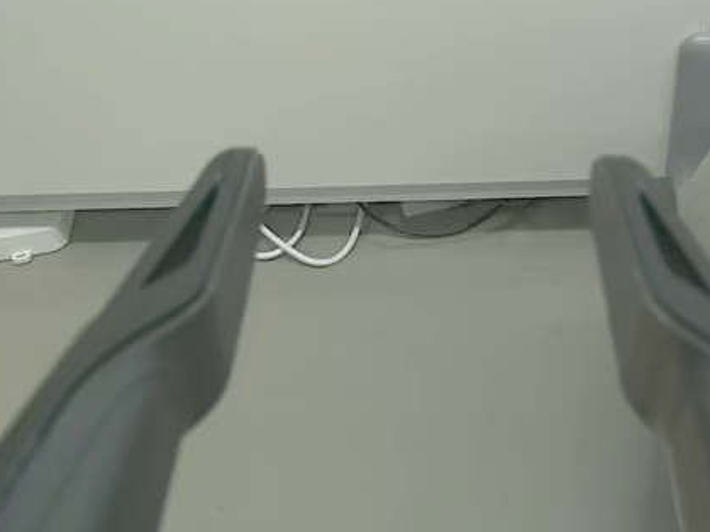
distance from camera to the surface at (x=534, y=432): 70.2 cm.
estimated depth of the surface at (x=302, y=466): 70.9 cm.
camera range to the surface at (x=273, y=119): 81.0 cm.
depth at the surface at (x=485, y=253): 87.4 cm.
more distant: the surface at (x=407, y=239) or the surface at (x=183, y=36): The surface at (x=407, y=239).
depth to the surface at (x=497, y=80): 75.4 cm.
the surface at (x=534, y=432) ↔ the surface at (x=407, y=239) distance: 27.5 cm.
